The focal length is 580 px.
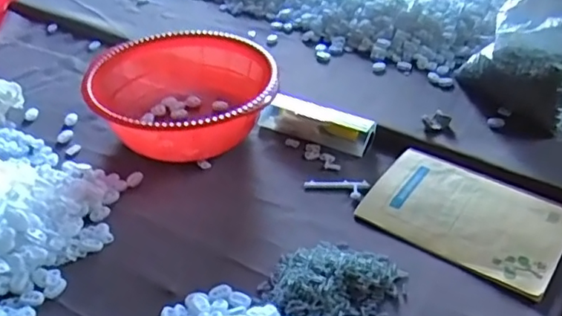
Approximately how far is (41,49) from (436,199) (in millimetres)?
722

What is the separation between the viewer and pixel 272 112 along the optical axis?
0.797 metres

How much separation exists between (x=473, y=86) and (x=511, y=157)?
151mm

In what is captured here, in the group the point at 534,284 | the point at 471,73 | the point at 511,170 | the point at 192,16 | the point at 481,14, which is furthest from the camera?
the point at 192,16

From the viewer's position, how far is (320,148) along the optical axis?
2.512ft

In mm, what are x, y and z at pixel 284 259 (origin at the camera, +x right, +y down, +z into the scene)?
(4, 105, 598)

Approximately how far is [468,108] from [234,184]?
0.354 metres

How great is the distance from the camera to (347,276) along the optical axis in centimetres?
56.8

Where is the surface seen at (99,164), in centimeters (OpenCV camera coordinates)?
(-22.8, 0.8, 73.6)

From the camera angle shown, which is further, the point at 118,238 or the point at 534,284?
the point at 118,238

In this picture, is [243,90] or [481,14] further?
[481,14]

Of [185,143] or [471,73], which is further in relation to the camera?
[471,73]

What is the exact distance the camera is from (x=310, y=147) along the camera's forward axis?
0.768 metres

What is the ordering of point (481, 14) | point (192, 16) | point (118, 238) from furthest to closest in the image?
point (192, 16) → point (481, 14) → point (118, 238)

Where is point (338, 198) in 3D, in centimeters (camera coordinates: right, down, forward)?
(6.8, 4.8, 68.8)

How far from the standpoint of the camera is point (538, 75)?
29.88 inches

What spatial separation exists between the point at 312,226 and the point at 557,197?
11.49 inches

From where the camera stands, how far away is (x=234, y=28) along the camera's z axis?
1.055 meters

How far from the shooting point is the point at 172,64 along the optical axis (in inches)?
34.65

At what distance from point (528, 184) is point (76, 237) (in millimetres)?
521

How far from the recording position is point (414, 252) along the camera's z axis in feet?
1.998

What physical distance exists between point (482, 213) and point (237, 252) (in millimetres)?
276

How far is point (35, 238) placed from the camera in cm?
60.0
